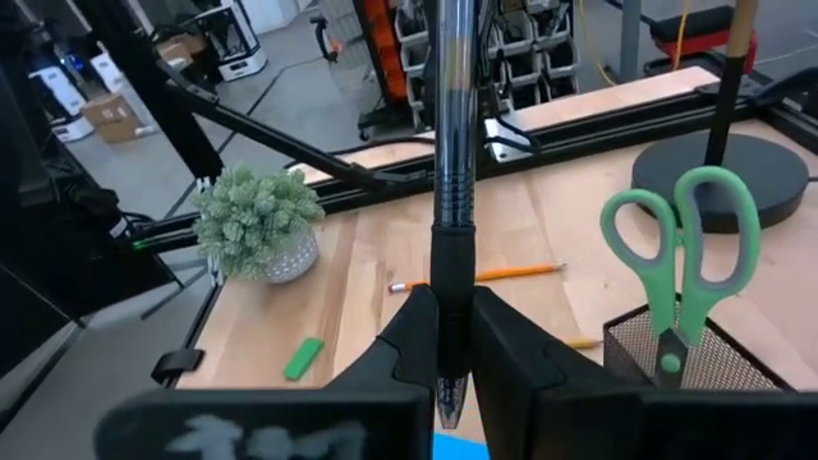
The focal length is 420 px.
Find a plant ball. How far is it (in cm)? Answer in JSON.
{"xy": [258, 221], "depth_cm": 45.7}
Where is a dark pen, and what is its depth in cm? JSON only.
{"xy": [454, 168], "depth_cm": 9.9}
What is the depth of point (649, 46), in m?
2.327
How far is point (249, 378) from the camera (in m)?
0.426
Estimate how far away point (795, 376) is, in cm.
29.2
